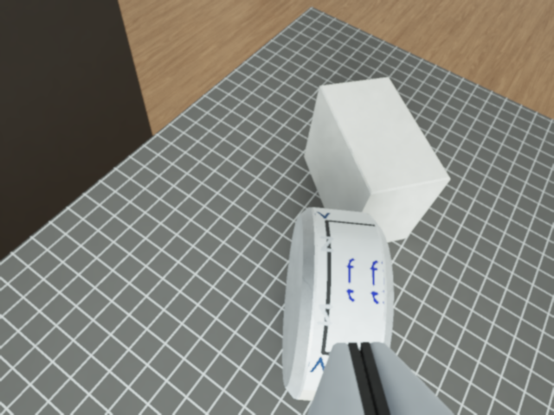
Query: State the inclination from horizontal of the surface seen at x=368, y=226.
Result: 29 degrees
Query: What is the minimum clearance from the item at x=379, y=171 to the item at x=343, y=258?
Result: 0.6 centimeters
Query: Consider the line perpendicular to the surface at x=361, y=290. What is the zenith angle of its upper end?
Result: 15 degrees
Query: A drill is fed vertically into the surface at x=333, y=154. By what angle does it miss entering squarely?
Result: 90 degrees
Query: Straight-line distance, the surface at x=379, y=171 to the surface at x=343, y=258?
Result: 6.8 centimeters
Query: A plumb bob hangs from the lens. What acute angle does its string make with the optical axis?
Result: 33 degrees
